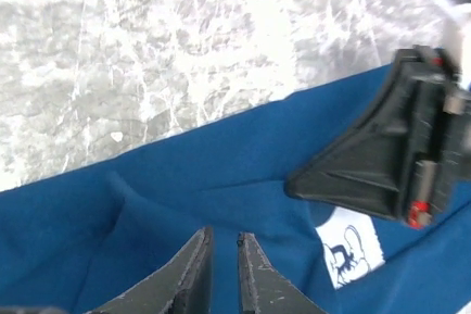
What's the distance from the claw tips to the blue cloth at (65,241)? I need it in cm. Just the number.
13.7
